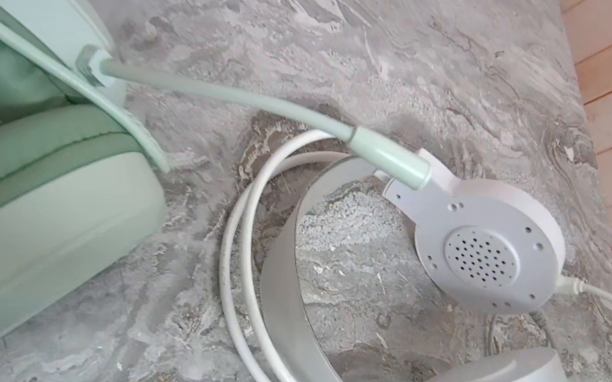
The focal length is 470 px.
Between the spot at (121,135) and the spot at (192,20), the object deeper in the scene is the spot at (192,20).
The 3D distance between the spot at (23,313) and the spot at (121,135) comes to 6.2 cm.
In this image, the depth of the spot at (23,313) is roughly 13.8 cm.
